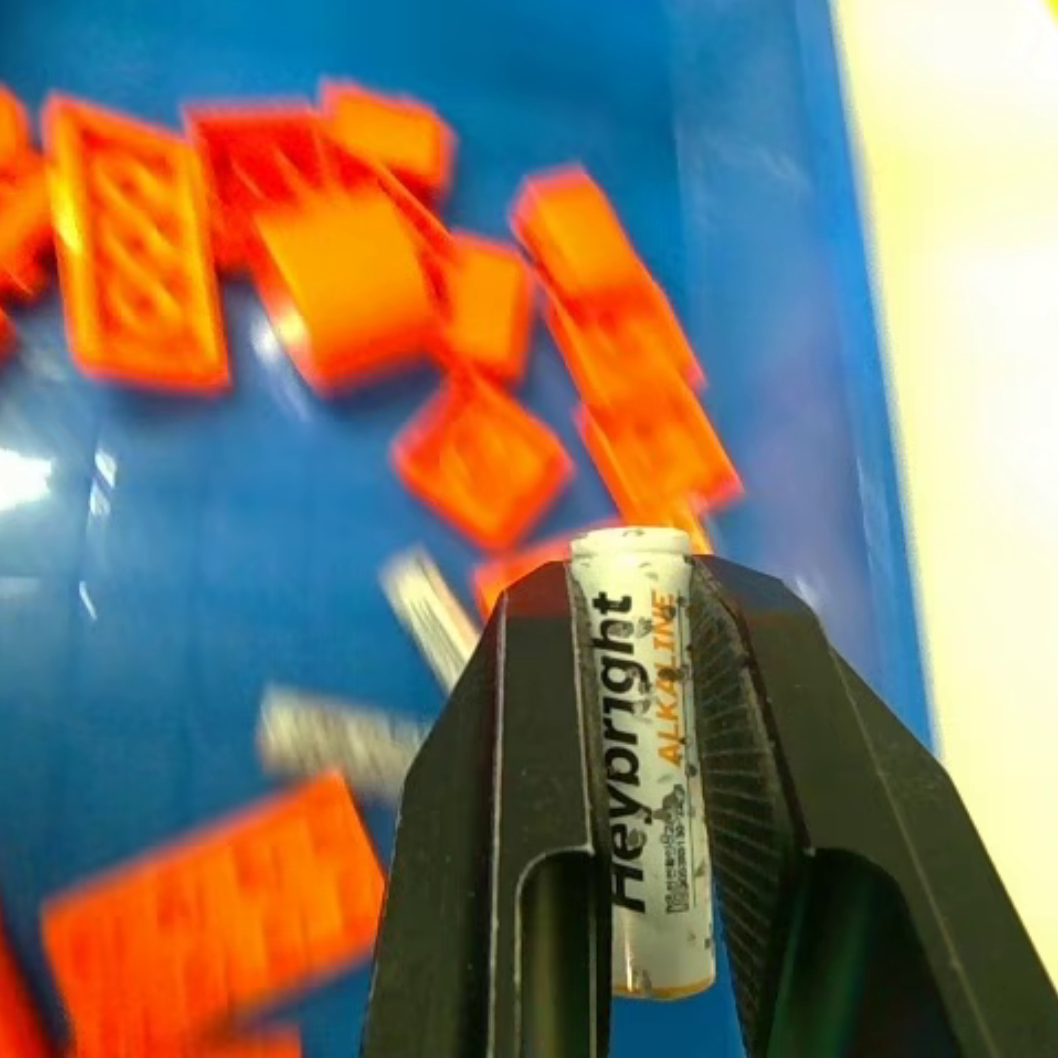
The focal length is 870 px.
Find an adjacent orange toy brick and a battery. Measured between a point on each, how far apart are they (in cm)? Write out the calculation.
Adjacent orange toy brick: at (252, 908), depth ≈ 15.4 cm
Battery: at (630, 573), depth ≈ 9.3 cm
Difference in the image plane ≈ 8.6 cm
Depth difference = 15.4 - 9.3 = 6.1 cm
Distance = √(difference in the image plane² + depth difference²) = √(8.6² + 6.1²) = 10.5 cm
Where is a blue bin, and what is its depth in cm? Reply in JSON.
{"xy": [56, 659], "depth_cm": 16.9}
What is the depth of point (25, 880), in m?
0.15
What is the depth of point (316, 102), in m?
0.22
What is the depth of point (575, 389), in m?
0.22
